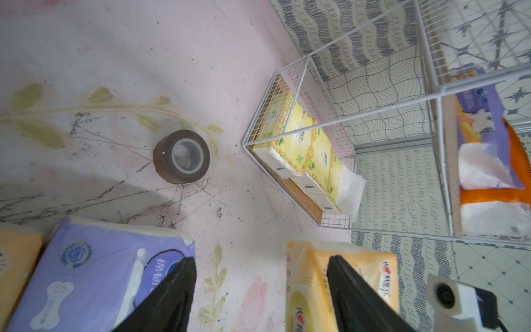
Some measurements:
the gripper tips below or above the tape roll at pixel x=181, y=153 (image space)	below
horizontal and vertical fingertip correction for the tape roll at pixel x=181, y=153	9cm to the left, then 0cm up
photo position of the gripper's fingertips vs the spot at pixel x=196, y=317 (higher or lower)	higher
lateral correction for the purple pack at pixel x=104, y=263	left
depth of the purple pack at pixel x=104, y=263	13cm
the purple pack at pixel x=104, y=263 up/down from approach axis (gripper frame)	3cm down
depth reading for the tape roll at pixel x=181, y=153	21cm
